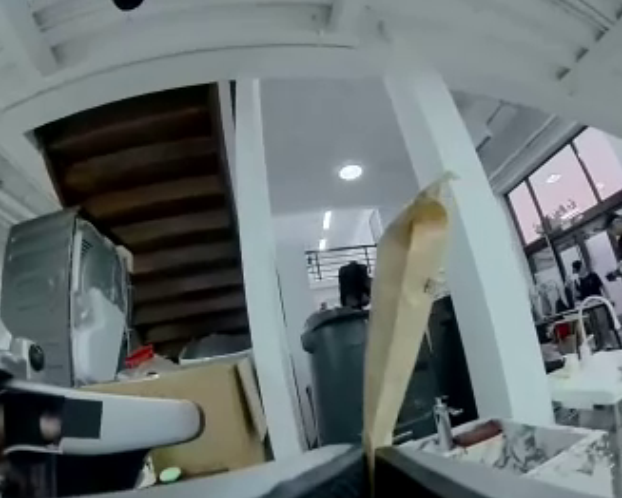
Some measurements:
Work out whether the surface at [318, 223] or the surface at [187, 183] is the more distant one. The surface at [318, 223].
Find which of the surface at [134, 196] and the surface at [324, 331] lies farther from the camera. The surface at [134, 196].
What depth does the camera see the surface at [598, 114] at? 186cm.
